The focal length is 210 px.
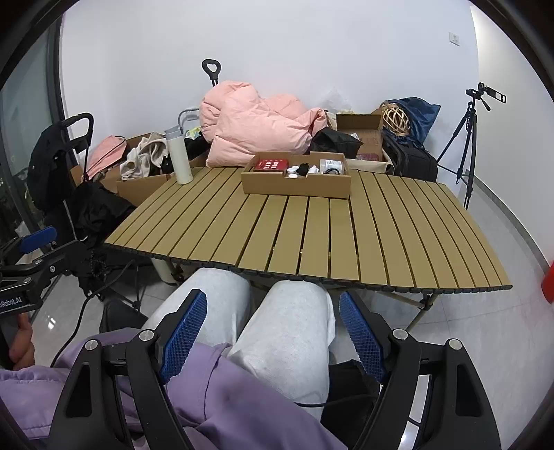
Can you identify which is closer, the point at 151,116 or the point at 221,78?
the point at 221,78

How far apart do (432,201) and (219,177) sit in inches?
29.62

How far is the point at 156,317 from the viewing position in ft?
1.021

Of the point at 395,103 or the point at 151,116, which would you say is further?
the point at 151,116

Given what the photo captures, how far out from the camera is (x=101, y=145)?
1.101 metres

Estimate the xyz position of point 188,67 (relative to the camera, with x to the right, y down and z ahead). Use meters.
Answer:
(-0.545, -1.074, 0.969)

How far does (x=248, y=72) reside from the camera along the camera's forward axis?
0.966 meters

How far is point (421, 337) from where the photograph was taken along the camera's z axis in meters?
0.646

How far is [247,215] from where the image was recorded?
0.535 metres

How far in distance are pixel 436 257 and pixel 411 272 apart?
0.311 feet

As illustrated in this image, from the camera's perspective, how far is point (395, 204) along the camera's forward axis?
0.543m

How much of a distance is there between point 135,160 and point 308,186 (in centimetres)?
84.6

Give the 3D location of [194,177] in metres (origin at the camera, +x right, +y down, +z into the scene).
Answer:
(-0.311, -0.224, 0.776)

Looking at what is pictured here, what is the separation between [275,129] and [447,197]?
2.220ft

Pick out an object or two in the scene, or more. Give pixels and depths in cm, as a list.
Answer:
- shallow cardboard box (296, 185): 57.2 cm
- red pack (270, 164): 71.0 cm
- woven ball (395, 119): 87.5 cm
- slatted wooden table (311, 228): 47.7 cm
- white flask (179, 156): 67.0 cm

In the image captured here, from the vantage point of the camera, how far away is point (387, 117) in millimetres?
894

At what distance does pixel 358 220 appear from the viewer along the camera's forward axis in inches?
19.40

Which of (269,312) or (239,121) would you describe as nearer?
(269,312)
